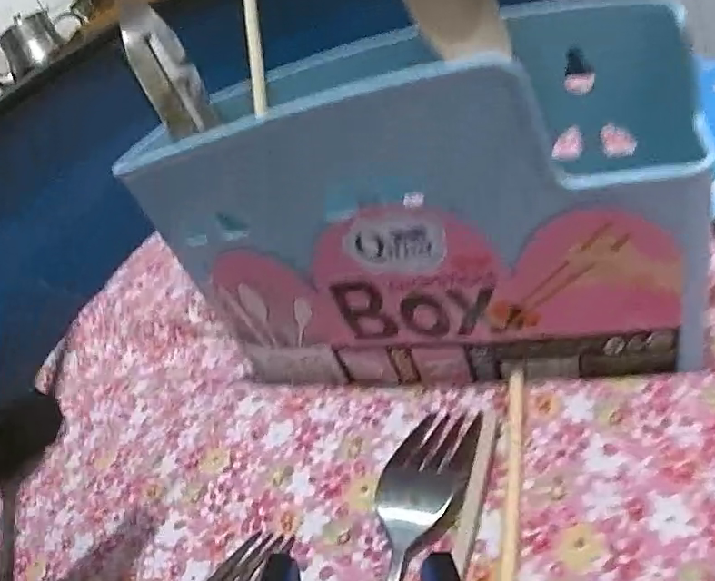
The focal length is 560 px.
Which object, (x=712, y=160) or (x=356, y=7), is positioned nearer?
(x=712, y=160)

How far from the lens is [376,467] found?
17.2cm

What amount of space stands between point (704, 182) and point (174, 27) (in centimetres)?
61.0

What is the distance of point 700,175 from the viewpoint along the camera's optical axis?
12.5 cm

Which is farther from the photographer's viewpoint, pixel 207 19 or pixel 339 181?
pixel 207 19

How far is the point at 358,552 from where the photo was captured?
5.82 inches

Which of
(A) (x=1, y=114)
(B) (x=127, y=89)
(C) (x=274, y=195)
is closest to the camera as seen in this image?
(C) (x=274, y=195)

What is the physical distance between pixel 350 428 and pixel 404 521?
0.051 m

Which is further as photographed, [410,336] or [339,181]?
[410,336]

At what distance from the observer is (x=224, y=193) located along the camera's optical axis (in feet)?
0.570

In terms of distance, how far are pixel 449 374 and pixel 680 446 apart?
0.277ft

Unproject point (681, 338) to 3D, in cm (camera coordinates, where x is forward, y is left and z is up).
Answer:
(15.6, -10.3, -1.0)

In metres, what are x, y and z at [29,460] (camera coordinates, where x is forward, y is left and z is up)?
(0.146, 0.103, -0.047)

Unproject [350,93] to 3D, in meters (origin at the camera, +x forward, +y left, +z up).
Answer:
(0.136, 0.002, 0.050)

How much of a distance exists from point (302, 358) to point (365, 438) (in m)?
0.047

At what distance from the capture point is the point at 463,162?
14.0cm

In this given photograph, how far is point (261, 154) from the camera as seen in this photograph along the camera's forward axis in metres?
0.157

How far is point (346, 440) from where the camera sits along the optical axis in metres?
0.186

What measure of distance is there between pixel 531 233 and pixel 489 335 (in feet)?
0.134

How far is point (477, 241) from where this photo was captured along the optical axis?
6.07 inches

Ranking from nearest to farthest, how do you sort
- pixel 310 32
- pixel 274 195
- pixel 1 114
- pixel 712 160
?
pixel 712 160
pixel 274 195
pixel 1 114
pixel 310 32

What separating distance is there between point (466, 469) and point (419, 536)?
25mm

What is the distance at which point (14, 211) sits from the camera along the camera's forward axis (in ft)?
1.709
